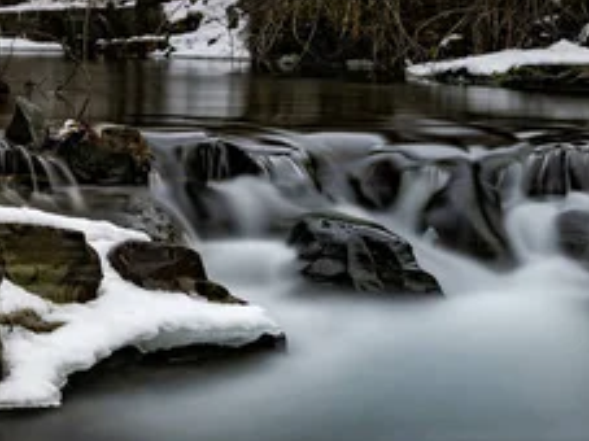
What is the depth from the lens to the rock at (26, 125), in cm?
708.8
